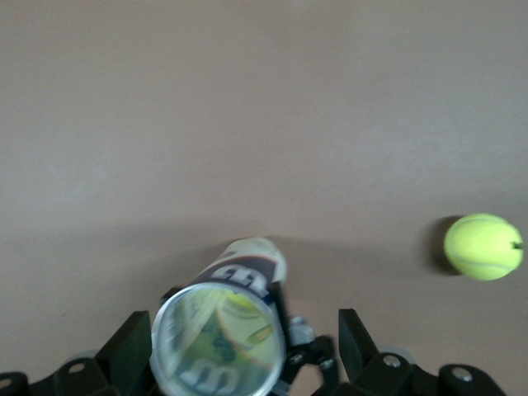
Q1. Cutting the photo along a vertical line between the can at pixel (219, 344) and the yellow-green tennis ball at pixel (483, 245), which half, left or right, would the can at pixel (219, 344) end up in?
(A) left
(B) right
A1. A

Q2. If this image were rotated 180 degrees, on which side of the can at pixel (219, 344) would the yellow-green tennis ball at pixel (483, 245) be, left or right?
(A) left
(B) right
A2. A

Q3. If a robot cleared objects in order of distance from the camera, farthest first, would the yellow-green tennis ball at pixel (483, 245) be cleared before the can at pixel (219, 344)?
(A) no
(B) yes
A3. B

